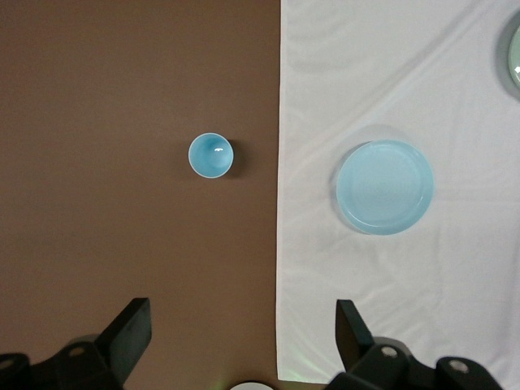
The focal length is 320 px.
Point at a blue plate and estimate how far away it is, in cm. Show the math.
Location: (385, 187)
Edge pixels: (335, 187), (434, 187)
Size in pixels = 434 - 335 = 99 px
True size ≈ 19.0 cm
Depth = focal length * true size / size in pixels = 320 * 19.0 / 99 = 61.4 cm
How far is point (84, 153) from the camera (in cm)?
62.4
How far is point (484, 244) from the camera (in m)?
0.625
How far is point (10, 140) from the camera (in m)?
0.625
